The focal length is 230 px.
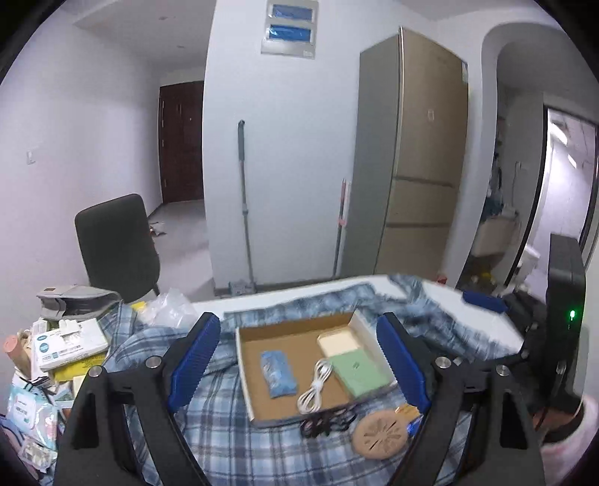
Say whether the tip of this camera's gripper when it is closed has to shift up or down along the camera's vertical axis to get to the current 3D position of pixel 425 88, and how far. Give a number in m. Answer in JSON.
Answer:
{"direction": "up", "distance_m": 0.834}

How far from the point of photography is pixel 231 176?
50.04 inches

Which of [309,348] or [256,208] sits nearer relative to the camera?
[309,348]

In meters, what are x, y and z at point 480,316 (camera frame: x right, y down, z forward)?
(0.506, 0.179, 0.477)

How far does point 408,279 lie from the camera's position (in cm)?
61.3

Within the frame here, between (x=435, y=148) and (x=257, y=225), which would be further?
(x=257, y=225)

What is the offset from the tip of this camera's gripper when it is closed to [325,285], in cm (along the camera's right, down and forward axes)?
(7.1, 5.3, 47.3)

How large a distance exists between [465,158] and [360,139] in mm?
783

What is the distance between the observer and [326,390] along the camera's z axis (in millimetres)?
324

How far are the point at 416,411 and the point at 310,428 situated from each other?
16.7 centimetres

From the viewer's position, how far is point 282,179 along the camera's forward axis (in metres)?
1.352

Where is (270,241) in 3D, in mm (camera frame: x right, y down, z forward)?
(-193, -72, 1518)

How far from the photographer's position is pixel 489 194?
131.9 cm

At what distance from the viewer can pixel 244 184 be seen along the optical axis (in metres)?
1.301

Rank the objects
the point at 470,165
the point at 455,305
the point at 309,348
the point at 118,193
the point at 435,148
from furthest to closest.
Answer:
the point at 118,193 → the point at 470,165 → the point at 435,148 → the point at 455,305 → the point at 309,348

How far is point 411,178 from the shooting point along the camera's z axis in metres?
1.006

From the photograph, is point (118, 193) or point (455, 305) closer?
point (455, 305)

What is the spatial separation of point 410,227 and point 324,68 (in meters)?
1.088

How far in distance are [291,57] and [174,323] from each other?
1448mm

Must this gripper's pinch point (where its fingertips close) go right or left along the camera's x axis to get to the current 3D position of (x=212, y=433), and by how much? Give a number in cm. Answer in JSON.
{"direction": "left", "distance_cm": 12.6}

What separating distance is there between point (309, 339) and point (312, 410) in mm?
161

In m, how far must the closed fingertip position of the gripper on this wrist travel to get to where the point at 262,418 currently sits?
0.258

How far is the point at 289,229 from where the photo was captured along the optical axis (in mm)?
1513

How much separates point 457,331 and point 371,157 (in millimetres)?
1063

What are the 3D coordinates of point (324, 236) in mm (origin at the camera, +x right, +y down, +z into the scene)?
(173, -109, 1598)

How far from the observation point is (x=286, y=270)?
1.651 m

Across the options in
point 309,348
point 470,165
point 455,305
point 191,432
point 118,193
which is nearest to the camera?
point 191,432
